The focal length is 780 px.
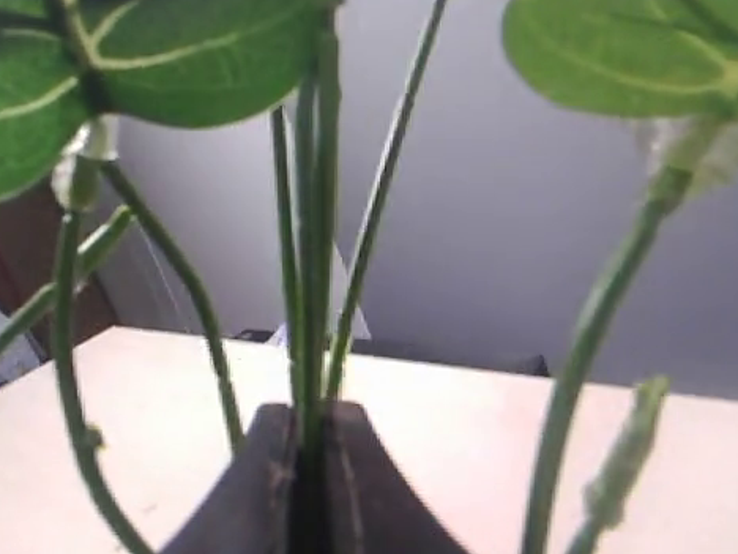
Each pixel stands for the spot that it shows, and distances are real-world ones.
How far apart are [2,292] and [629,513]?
190.2 cm

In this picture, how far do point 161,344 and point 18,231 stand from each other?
4.579 feet

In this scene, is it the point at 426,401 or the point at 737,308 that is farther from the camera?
the point at 737,308

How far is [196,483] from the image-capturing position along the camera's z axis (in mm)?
510

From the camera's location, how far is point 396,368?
57.2 centimetres

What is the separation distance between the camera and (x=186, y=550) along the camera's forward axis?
0.076 meters

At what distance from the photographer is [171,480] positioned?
52.6cm

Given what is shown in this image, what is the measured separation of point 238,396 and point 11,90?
545 millimetres

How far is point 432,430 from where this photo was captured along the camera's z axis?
1.574ft

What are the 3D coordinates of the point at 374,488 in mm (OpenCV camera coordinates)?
(1, 24, 90)

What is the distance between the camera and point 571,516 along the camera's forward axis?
1.221 ft

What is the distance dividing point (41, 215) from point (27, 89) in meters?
2.145

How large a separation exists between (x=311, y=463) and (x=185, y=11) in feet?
0.188

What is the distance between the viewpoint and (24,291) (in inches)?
78.37

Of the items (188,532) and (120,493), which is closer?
(188,532)

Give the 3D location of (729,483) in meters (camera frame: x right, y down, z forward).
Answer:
(0.158, 0.091, 0.362)

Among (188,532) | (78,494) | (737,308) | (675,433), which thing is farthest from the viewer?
(737,308)

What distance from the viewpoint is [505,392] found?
0.493 m

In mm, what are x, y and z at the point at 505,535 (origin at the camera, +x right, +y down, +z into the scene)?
(63, 120, 375)

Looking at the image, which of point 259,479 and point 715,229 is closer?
point 259,479

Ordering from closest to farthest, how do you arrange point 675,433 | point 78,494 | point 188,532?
point 188,532
point 675,433
point 78,494

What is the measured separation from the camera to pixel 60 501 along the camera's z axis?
549 millimetres
